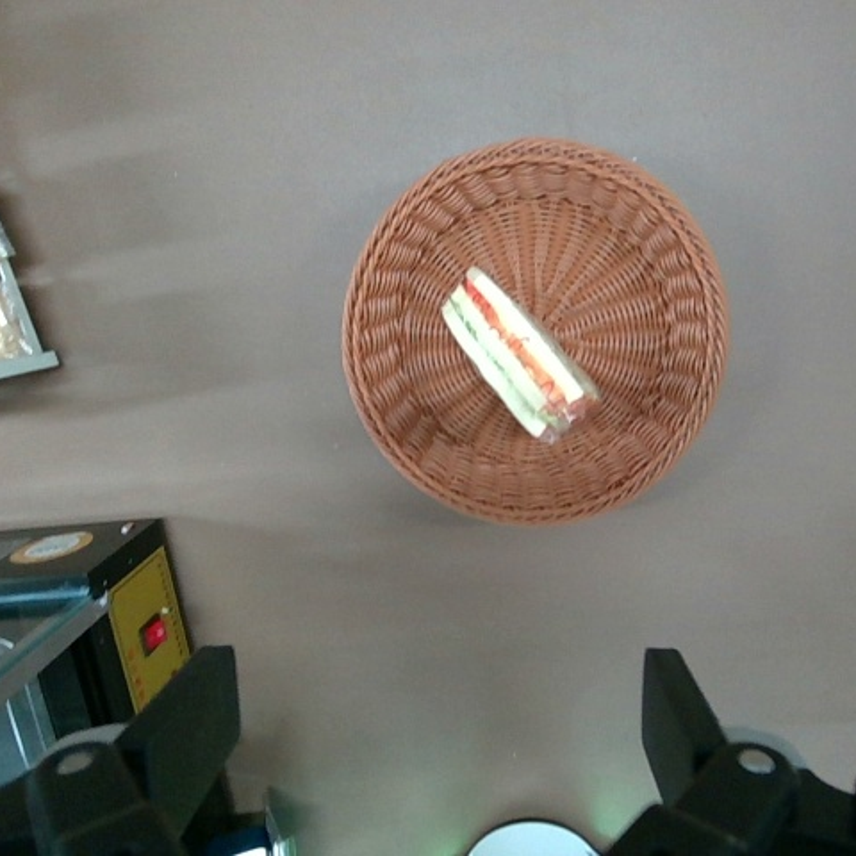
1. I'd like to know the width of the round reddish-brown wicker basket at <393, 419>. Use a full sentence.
The real width of the round reddish-brown wicker basket at <393, 419> is roughly 290 mm.
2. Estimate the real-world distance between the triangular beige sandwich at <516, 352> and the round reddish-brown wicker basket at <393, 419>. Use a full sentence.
The distance of the triangular beige sandwich at <516, 352> from the round reddish-brown wicker basket at <393, 419> is about 130 mm.
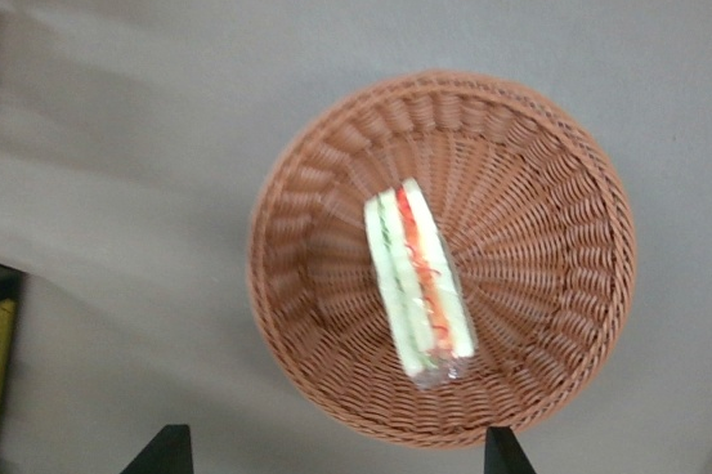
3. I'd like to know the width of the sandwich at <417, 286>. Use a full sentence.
The real width of the sandwich at <417, 286> is roughly 52 mm.
